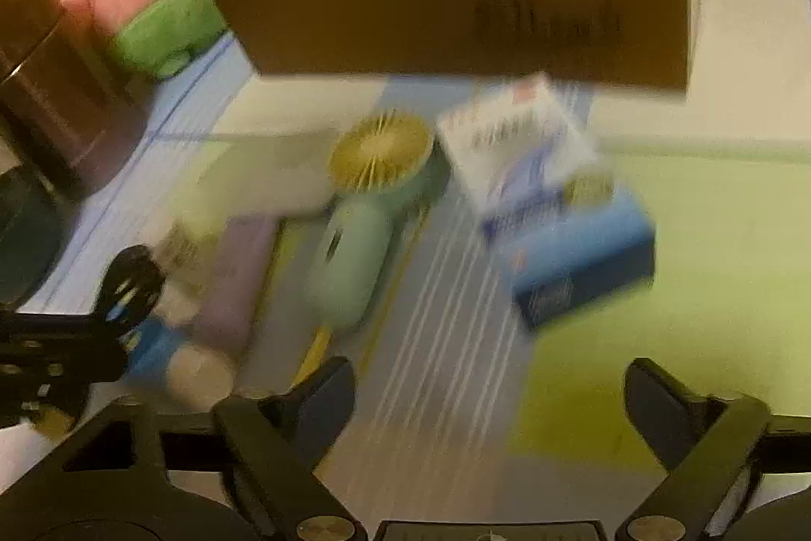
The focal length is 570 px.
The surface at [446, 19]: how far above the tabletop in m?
0.051
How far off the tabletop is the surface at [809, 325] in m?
0.000
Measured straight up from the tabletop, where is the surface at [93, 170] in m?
0.020
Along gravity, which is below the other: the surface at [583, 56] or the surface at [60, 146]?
surface at [583, 56]
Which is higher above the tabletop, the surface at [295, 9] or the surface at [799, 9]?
surface at [295, 9]
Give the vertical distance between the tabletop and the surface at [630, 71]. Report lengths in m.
0.016
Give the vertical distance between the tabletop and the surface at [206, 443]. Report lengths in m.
0.145
